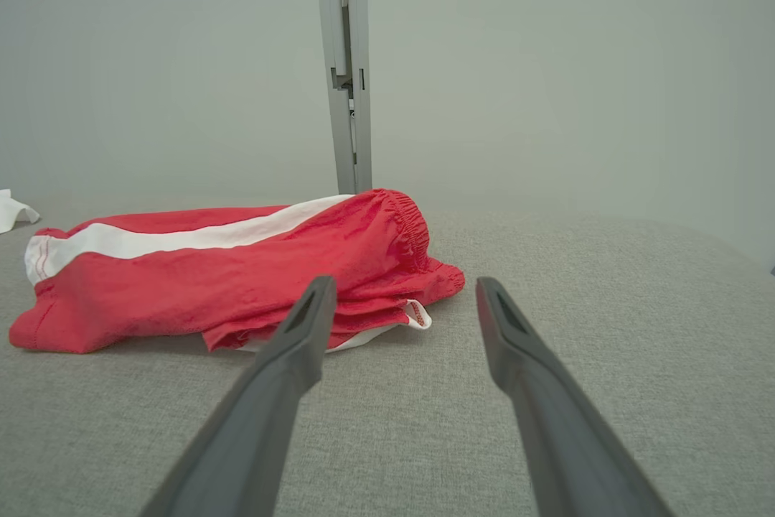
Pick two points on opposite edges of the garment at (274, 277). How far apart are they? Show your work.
True span ≈ 31.6 cm
Opposite edges: (36, 301), (438, 261)
Apparent span = sqrt((438 - 36)^2 + (301 - 261)^2) = 404 px
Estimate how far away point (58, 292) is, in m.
0.264
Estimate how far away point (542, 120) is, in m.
0.664
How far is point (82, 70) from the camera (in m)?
0.689
